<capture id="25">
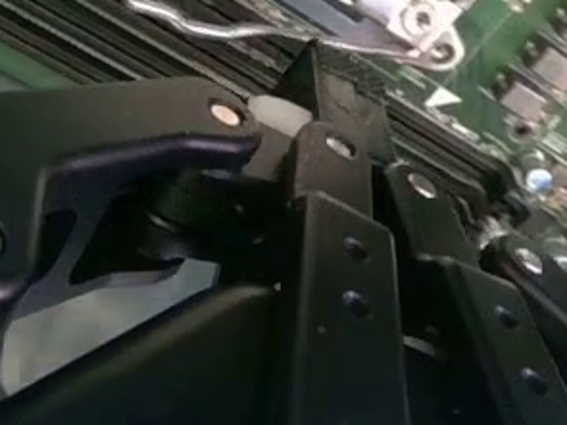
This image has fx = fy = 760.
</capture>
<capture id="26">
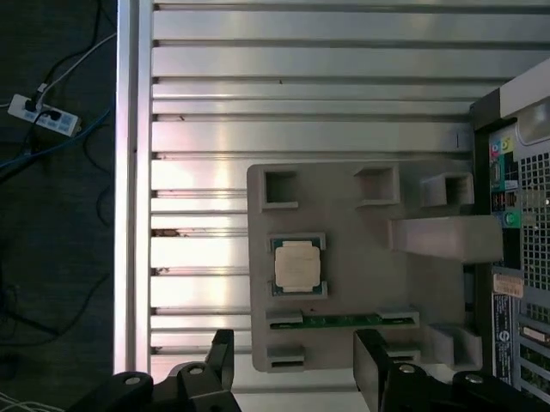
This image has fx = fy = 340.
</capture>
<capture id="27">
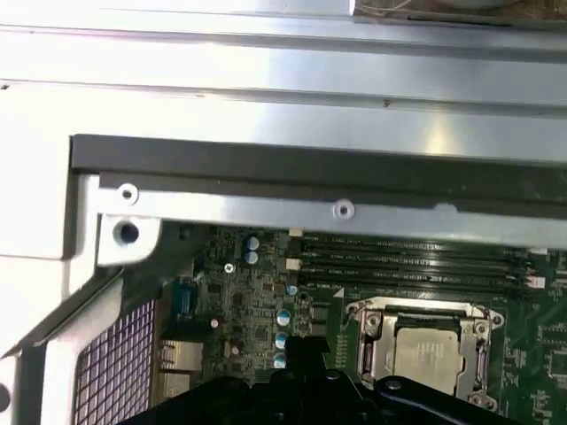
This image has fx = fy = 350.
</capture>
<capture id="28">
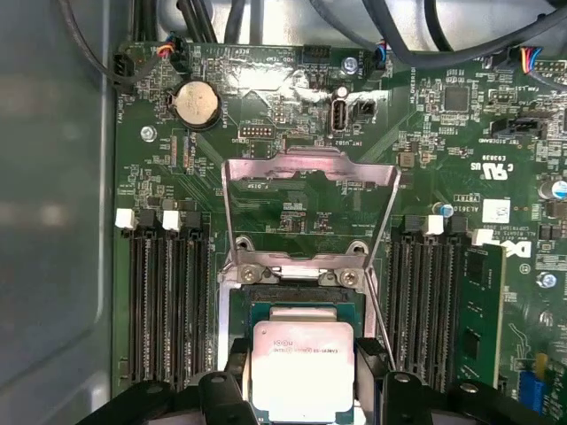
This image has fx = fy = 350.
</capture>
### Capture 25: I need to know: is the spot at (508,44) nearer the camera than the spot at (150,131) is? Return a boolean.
False

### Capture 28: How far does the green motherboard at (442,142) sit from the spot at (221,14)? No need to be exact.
Straight line: 130mm.

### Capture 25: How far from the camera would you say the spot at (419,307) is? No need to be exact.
Looks like 108mm.

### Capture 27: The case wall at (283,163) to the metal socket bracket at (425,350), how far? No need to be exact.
About 196mm apart.

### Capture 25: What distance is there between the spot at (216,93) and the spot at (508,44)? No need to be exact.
90mm or so.

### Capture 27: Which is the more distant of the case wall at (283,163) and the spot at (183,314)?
The spot at (183,314) is the more distant one.

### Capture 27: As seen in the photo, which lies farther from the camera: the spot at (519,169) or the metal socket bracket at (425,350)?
It would be the metal socket bracket at (425,350).

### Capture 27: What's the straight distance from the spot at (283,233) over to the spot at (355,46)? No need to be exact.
~146mm

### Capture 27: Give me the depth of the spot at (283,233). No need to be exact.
Maybe 230mm.

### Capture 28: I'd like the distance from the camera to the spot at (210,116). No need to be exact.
Somewhere near 162mm.

